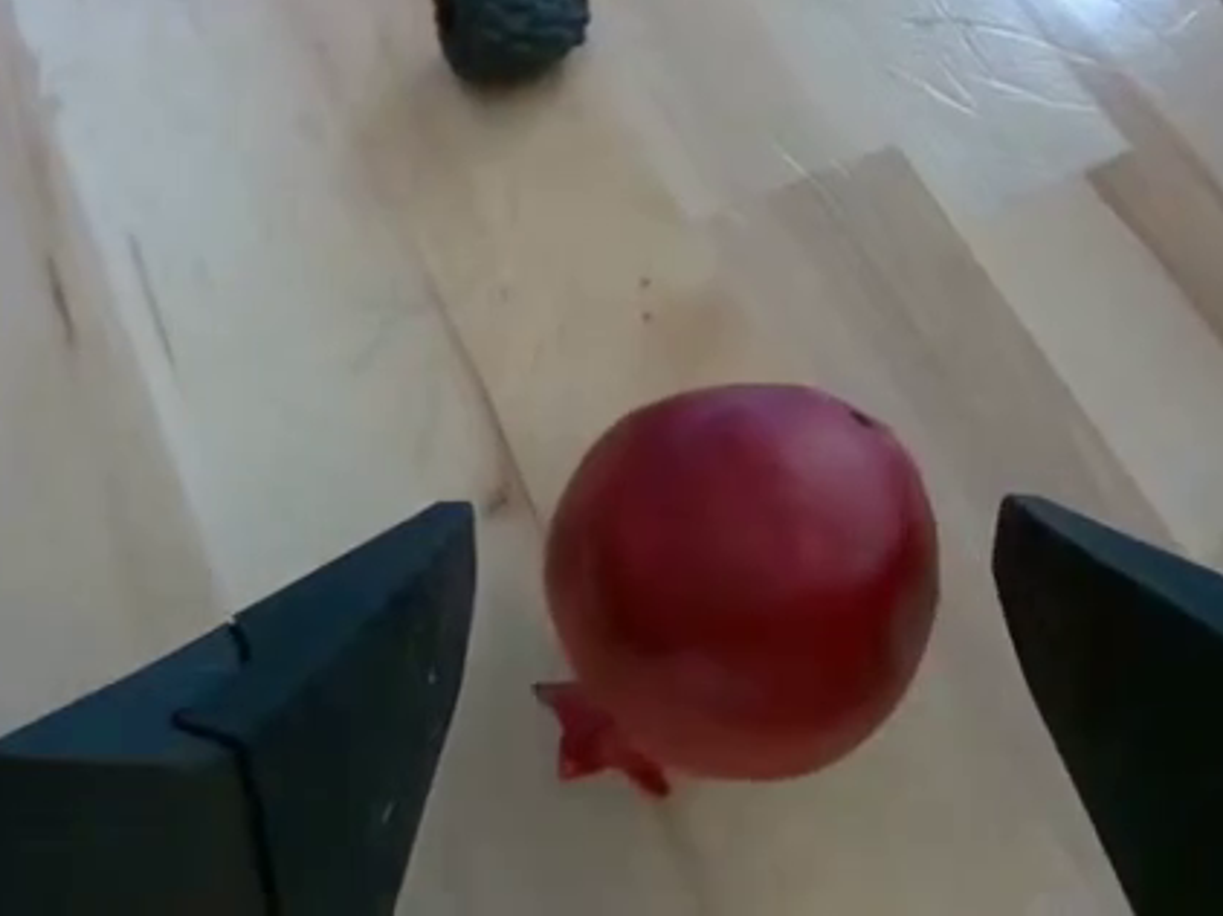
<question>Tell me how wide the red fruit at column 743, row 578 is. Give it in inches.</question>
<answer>1.8 in, roughly.</answer>
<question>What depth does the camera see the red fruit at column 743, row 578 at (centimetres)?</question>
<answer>Close to 9.8 cm.</answer>
